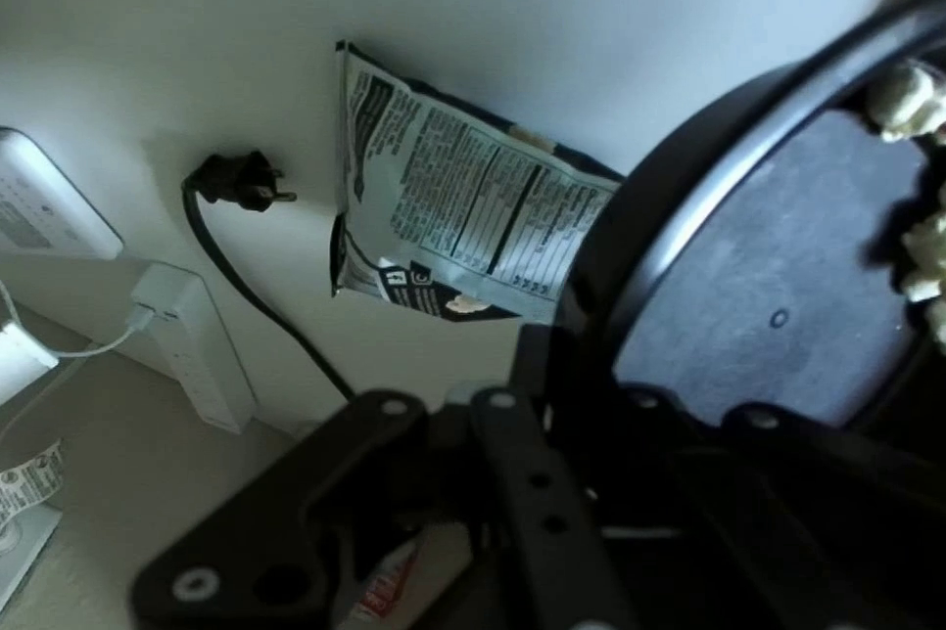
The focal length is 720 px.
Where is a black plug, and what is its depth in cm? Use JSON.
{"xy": [239, 178], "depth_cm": 37.9}
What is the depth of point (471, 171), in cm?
28.8
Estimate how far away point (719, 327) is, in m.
0.171
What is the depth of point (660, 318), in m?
0.162
